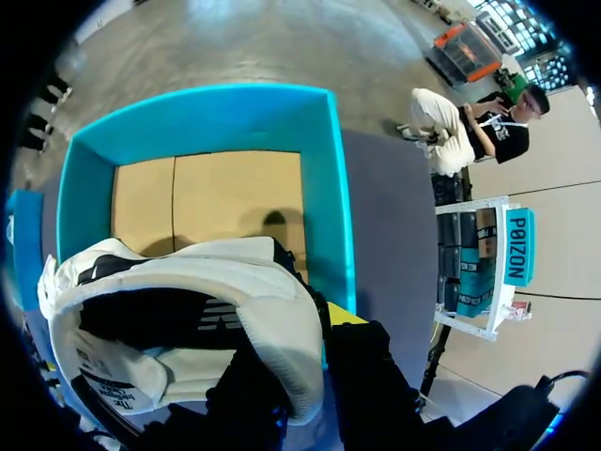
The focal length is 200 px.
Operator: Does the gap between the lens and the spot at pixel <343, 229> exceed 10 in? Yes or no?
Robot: No.
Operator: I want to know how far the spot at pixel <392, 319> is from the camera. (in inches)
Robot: 14.1 in.
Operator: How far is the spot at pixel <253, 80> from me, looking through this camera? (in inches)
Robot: 41.7 in.
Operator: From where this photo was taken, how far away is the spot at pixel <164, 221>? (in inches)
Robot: 9.6 in.
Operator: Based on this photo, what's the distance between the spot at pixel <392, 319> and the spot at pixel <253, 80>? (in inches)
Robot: 61.5 in.
